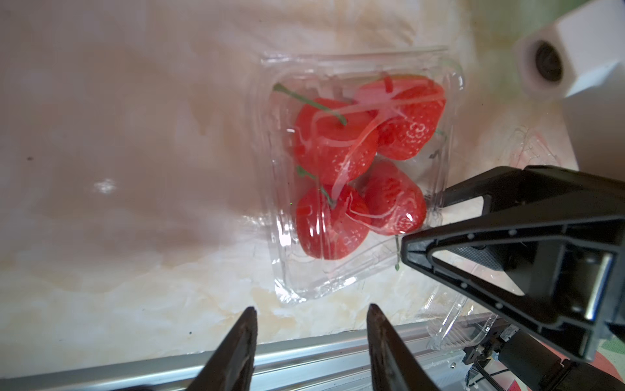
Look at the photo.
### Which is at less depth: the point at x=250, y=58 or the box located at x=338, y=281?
Closer: the point at x=250, y=58

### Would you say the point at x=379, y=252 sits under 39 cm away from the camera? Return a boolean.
True

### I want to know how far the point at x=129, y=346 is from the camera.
12 cm or so.

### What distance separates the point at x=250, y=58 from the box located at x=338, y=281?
Somewhere around 15 cm.

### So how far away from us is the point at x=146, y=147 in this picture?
It's roughly 9 cm from the lens.

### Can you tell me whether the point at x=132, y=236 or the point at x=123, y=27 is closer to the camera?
It's the point at x=123, y=27.

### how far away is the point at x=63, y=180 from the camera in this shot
I'd estimate 9 cm.

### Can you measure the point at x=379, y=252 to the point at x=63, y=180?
Best guess: 19 cm.

